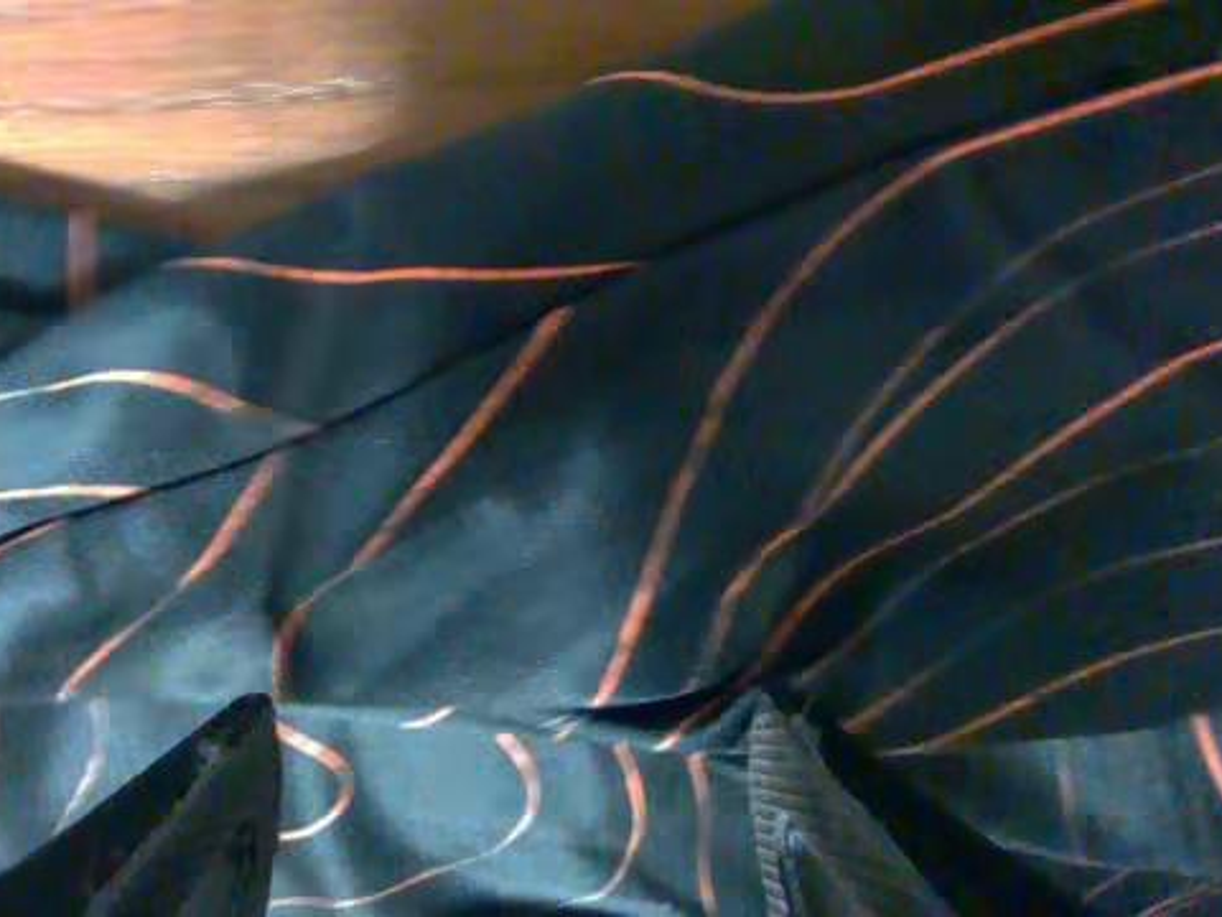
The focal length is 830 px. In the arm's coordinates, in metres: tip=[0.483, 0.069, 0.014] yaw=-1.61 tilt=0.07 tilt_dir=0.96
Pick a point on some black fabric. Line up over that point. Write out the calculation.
Black fabric: pixel (780, 385)
Where the gripper would land: (510, 731)
Offset right in the image ≈ 0.028 m
Offset up in the image ≈ 0.042 m
Image right, in the arm's axes = (cos(yaw), sin(yaw)) = (cos(-1.61), sin(-1.61)) = (-0.039, -0.999)
Image up, in the arm's axes = (-sin(yaw), cos(yaw)) = (0.999, -0.039)
Move = offset right × image right + offset up × image up = 0.028 × (-0.039, -0.999) + 0.042 × (0.999, -0.039) = (0.041, -0.030) m
New position = tip + move = (0.483, 0.069) + (0.041, -0.030) = (0.524, 0.039) m
Length of the move = √(0.041² + (-0.030)²) = 0.051 m
Lined up before the move (within 0.02 m)? 0.051 ≥ 0.02, so no
